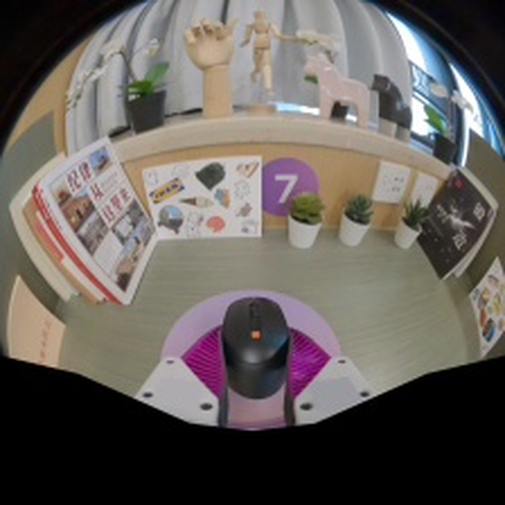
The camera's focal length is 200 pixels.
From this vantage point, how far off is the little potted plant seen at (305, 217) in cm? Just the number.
31.5

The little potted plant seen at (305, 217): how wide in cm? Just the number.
5.4

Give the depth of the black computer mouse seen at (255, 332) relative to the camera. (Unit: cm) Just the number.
11.9

